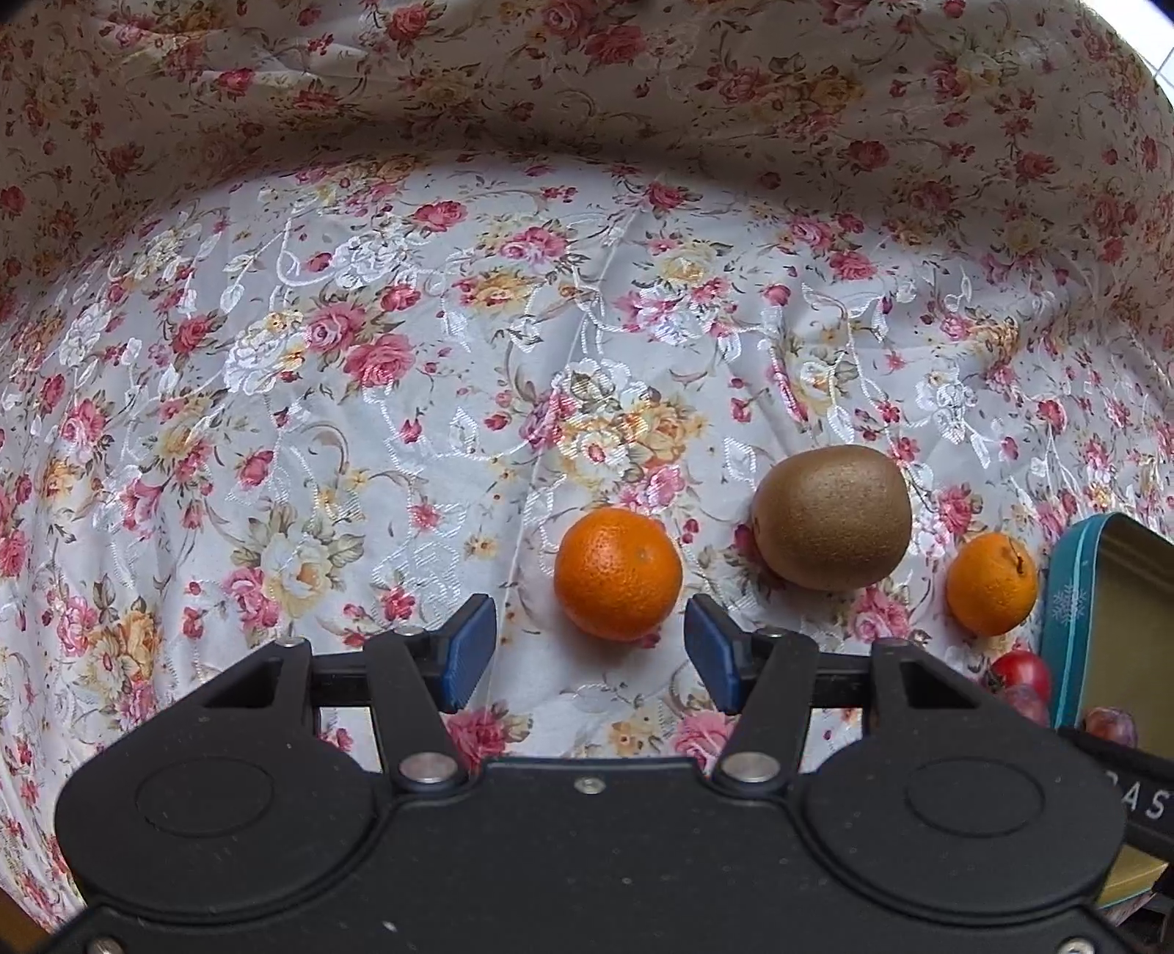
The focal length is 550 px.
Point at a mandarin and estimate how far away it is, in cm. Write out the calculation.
Position in the image: (617, 564)
Endpoints: (595, 635), (639, 515)
Span in the image = sqrt((639 - 595)^2 + (635 - 515)^2) = 128 px
Real span: about 3.9 cm
Distance = focal length * real span / span in the image = 550 * 3.9 / 128 = 16.8 cm
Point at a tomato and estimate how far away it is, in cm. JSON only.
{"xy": [1021, 667], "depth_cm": 16.3}
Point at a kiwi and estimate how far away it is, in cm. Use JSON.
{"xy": [829, 511], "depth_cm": 16.1}
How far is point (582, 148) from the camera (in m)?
0.27
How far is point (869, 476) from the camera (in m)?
0.16
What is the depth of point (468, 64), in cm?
21.7
